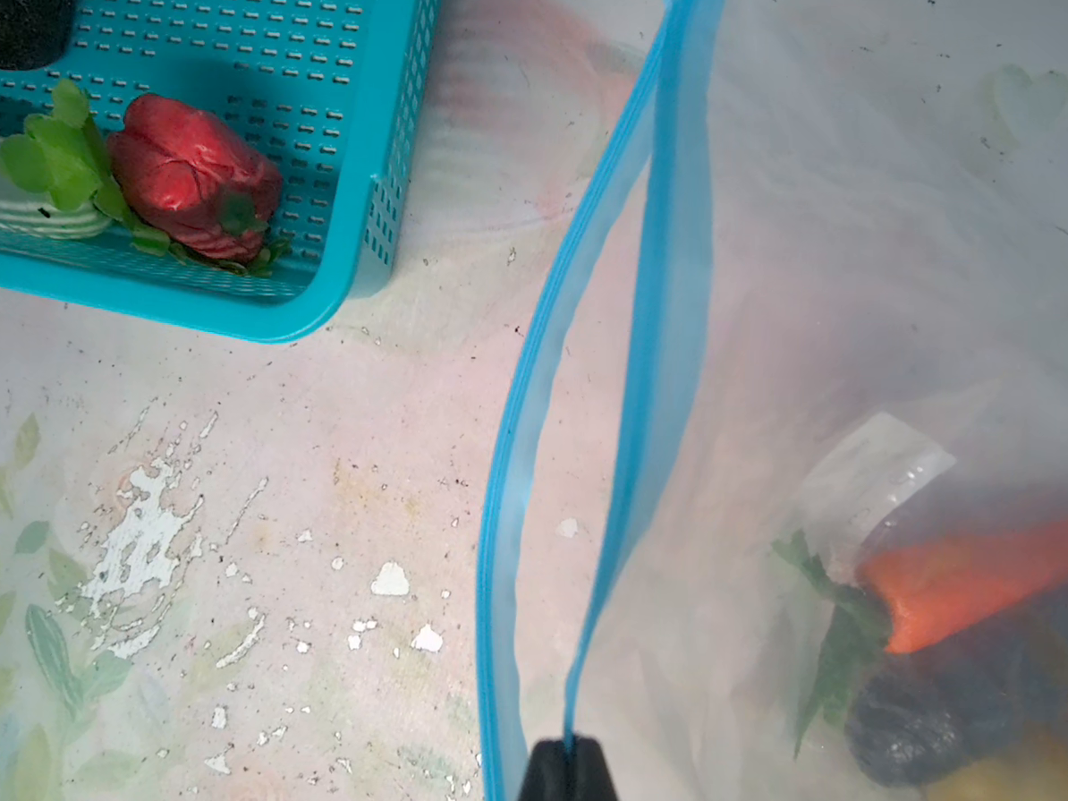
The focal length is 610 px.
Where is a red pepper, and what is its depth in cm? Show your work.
Pixel: (201, 185)
Endpoints: (162, 230), (225, 125)
Size in the image = √((225 − 162)² + (230 − 125)²) = 122 px
Actual size ≈ 5.5 cm
Depth = focal length × actual size ÷ size in the image = 610 × 5.5 ÷ 122 = 27.5 cm
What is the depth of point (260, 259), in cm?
31.8
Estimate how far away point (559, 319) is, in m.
0.31
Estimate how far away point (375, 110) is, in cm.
21.9
